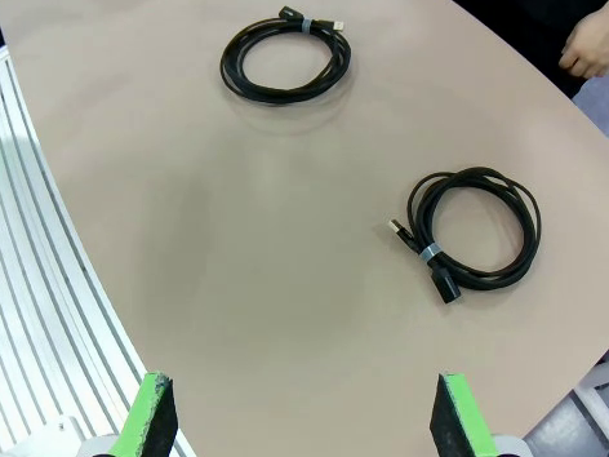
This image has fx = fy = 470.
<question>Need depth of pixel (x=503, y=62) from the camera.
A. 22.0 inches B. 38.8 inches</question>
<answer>A</answer>
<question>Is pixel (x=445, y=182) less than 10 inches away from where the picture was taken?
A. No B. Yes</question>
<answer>A</answer>
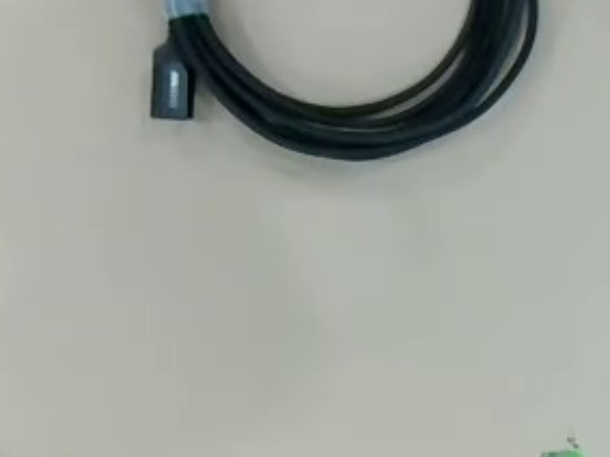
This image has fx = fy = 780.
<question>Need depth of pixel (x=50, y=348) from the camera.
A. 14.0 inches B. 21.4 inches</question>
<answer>A</answer>
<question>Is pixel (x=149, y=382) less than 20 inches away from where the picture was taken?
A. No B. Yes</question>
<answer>B</answer>
